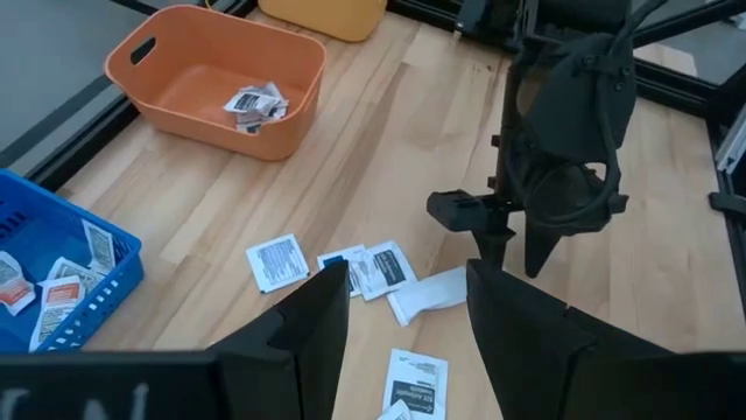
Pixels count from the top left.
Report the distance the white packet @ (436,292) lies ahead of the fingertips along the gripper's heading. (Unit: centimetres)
The white packet @ (436,292) is 23 centimetres ahead.
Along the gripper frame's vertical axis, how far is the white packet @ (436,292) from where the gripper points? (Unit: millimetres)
Move the gripper 144 millimetres down.
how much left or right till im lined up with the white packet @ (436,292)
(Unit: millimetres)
Something like 48 millimetres right.
